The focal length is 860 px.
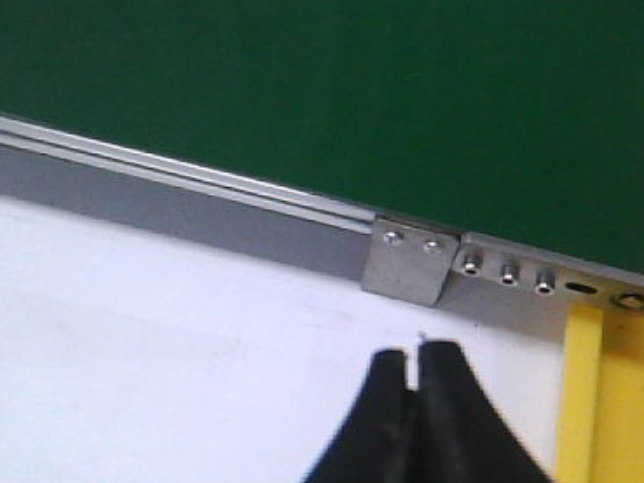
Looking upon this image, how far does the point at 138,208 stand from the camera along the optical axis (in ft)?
1.295

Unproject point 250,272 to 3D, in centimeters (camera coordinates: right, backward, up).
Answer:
(-3.1, -38.3, -1.3)

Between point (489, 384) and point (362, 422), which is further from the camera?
point (489, 384)

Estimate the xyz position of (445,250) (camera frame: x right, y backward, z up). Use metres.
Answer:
(0.047, -0.324, -0.003)

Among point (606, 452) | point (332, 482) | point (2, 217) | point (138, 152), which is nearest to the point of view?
point (332, 482)

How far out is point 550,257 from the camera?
311mm

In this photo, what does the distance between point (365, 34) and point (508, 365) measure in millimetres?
154

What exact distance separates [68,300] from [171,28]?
0.121 meters

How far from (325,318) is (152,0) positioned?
151 millimetres

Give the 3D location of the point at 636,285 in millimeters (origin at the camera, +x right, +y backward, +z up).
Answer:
(115, -308, -16)

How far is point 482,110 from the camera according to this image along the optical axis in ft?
1.114

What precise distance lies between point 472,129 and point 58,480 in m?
0.206

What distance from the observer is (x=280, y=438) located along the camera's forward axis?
0.353m

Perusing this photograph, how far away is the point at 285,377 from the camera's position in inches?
14.32

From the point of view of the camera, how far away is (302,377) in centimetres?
36.4

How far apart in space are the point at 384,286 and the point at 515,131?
88mm

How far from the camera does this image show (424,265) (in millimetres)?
341

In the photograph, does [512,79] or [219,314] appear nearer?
[512,79]

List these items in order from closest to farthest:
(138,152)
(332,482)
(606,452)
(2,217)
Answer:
(332,482) → (138,152) → (606,452) → (2,217)

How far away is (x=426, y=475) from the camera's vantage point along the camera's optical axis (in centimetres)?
9.0

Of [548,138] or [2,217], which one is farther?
[2,217]

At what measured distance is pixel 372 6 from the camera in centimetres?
35.9

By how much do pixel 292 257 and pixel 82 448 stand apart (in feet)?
0.368
